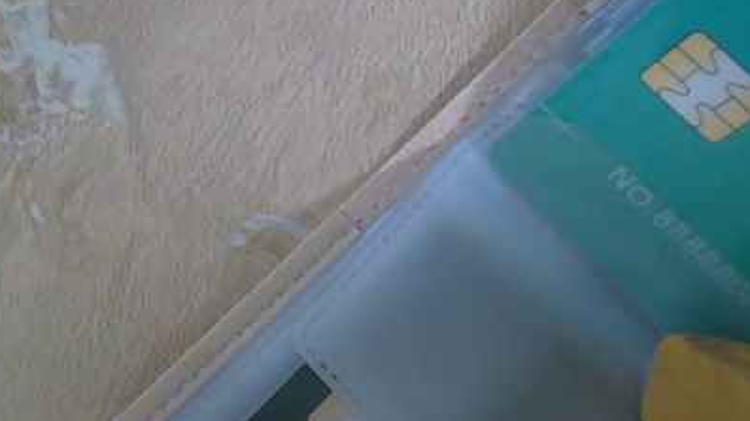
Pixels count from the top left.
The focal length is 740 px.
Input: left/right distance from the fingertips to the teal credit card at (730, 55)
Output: Right by 2.1 in
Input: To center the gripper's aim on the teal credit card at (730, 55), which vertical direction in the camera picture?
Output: Up
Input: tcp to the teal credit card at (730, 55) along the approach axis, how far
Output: 0.4 in
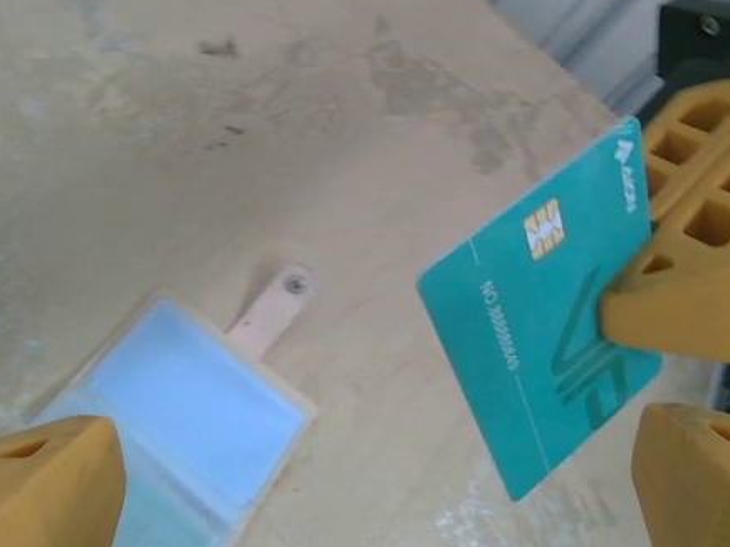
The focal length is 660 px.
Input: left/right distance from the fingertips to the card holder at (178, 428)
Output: Left by 3.5 in
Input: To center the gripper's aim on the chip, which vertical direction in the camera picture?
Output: Up
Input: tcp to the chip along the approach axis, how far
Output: 1.6 in
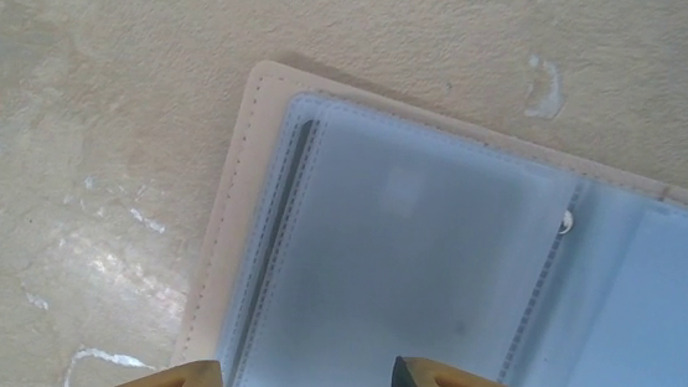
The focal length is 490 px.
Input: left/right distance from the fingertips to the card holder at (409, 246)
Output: Right by 0.9 in
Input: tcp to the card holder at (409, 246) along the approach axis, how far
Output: 1.4 in
